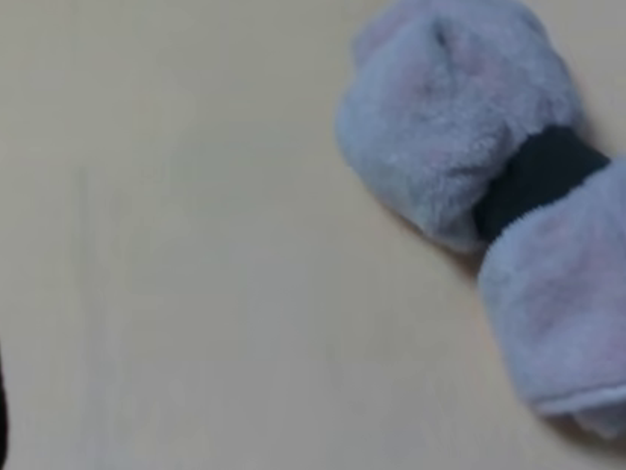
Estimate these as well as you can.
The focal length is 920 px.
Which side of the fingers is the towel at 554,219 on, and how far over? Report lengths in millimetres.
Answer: right 74 mm
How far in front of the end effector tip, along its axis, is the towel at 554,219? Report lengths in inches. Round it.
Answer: 7 in
